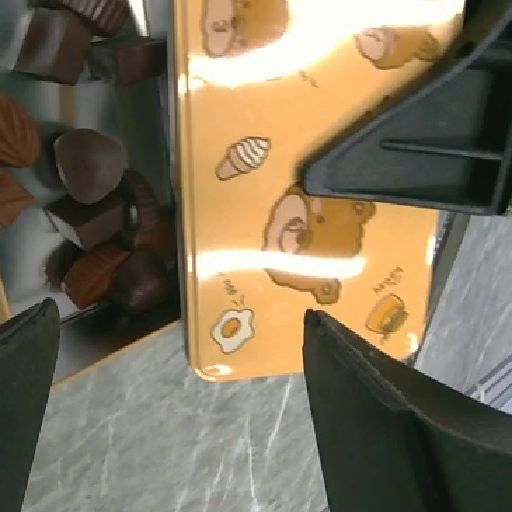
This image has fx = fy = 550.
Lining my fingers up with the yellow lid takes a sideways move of 4.5 cm to the right.
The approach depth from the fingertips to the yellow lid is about 12.4 cm.
